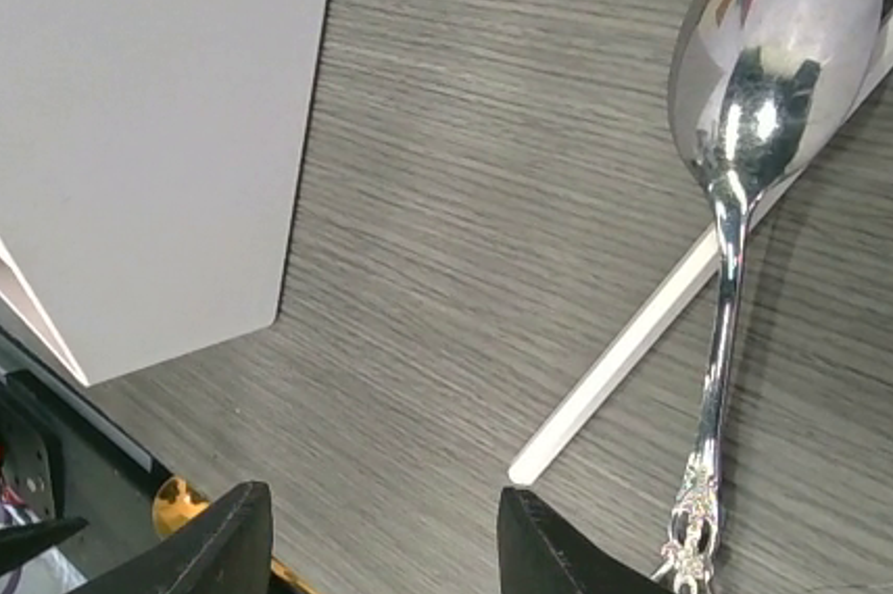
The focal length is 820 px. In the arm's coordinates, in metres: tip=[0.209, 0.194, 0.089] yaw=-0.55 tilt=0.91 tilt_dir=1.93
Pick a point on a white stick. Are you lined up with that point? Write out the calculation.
White stick: pixel (551, 442)
Going straight down, the gripper lands at: (594, 400)
Offset right in the picture: about -0.011 m
Offset up in the picture: about -0.015 m
Picture right, in the arm's axes = (cos(yaw), sin(yaw)) = (cos(-0.55), sin(-0.55)) = (0.853, -0.523)
Picture up, in the arm's axes = (-sin(yaw), cos(yaw)) = (0.523, 0.853)
Move = offset right * picture right + offset up * picture up = -0.011 * (0.853, -0.523) + (-0.015) * (0.523, 0.853) = (-0.017, -0.007) m
Target = tip + move = (0.209, 0.194) + (-0.017, -0.007) = (0.192, 0.187) m
Distance to move = sqrt((-0.017)^2 + (-0.007)^2) = 0.018 m
Lined up (within 0.02 m)? 0.018 < 0.02, so yes
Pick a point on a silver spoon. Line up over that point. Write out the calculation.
Silver spoon: pixel (775, 51)
Going straight down, the gripper lands at: (594, 400)
Offset right in the picture: about 0.034 m
Offset up in the picture: about 0.077 m
Picture right, in the arm's axes = (cos(yaw), sin(yaw)) = (cos(-0.55), sin(-0.55)) = (0.853, -0.523)
Picture up, in the arm's axes = (-sin(yaw), cos(yaw)) = (0.523, 0.853)
Move = offset right * picture right + offset up * picture up = 0.034 * (0.853, -0.523) + 0.077 * (0.523, 0.853) = (0.069, 0.048) m
Target = tip + move = (0.209, 0.194) + (0.069, 0.048) = (0.278, 0.242) m
Distance to move = sqrt(0.069^2 + 0.048^2) = 0.084 m
Already lined up (within 0.02 m)? 0.084 >= 0.02, so no
